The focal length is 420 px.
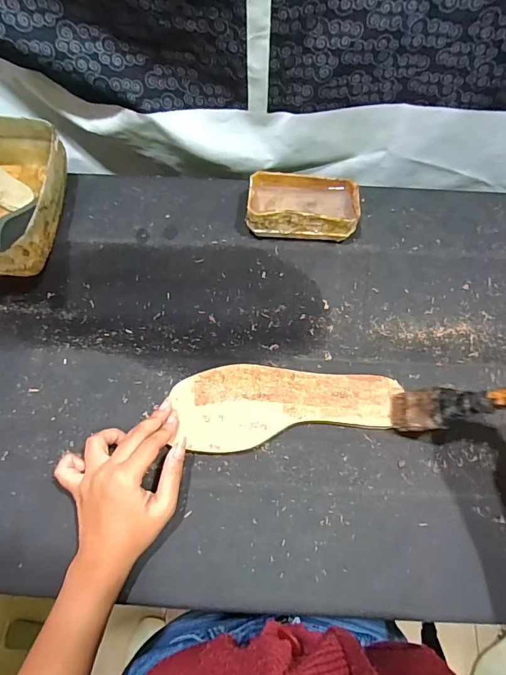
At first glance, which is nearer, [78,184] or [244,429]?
[244,429]

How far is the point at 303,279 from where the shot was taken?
0.51 m

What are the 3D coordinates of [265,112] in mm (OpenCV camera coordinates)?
(20, -348, 653)

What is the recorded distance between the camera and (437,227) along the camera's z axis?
514 mm

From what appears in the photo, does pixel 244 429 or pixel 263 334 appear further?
pixel 263 334

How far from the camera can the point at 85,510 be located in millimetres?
349

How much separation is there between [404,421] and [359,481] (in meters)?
0.07

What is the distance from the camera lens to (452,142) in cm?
74.2

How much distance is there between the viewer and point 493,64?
594 millimetres

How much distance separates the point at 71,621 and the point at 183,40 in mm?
661

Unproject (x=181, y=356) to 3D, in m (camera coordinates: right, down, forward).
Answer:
(-0.076, 0.020, 0.448)

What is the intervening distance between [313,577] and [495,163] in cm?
75.4

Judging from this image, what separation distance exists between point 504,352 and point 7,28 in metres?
0.73

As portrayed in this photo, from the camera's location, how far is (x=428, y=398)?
1.258 ft

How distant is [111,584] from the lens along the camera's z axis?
330 mm

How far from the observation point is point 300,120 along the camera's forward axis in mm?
680

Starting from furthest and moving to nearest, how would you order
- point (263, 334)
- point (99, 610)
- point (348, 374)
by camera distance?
point (263, 334) > point (348, 374) > point (99, 610)

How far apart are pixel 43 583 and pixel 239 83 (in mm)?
656

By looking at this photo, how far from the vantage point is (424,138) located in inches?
29.20

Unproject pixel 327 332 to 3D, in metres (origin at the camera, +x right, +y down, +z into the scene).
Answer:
(0.086, -0.006, 0.489)

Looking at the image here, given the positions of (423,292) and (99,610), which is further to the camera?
(423,292)

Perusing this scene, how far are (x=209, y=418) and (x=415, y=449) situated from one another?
0.20 m

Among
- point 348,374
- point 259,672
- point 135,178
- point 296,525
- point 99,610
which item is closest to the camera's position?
point 259,672
